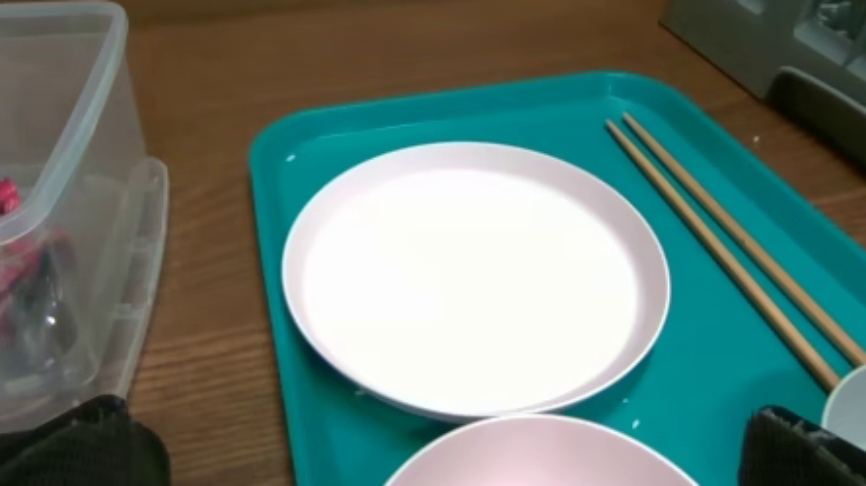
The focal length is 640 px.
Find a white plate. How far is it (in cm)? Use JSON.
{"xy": [475, 273], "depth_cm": 32.2}
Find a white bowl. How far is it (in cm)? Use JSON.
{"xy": [532, 485], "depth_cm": 21.4}
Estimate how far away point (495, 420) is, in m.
0.21
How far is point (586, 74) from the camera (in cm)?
46.5
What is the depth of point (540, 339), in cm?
29.0
